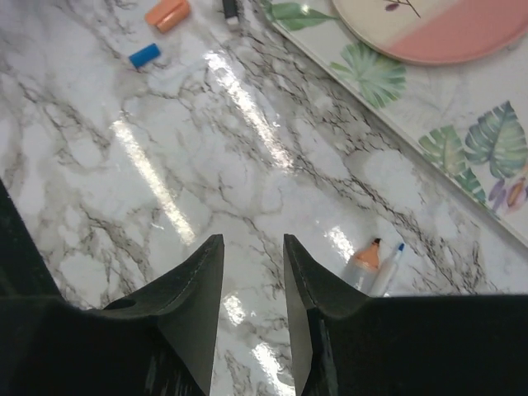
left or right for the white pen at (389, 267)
Right.
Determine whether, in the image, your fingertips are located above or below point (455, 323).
Above.
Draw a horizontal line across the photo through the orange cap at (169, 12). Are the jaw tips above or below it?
Below.
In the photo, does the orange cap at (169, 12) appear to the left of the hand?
Yep.
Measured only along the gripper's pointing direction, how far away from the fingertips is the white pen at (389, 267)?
Roughly 5.7 centimeters.
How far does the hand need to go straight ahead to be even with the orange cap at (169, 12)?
Roughly 26.6 centimeters.
